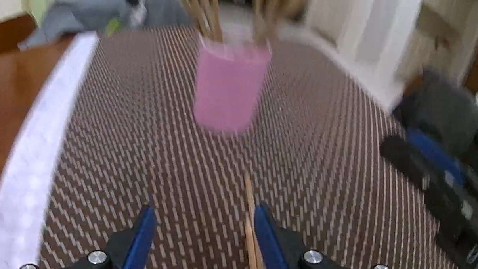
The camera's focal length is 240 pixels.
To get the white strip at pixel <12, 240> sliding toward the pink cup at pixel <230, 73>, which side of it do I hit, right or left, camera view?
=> left
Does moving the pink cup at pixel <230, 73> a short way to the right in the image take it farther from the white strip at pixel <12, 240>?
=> yes
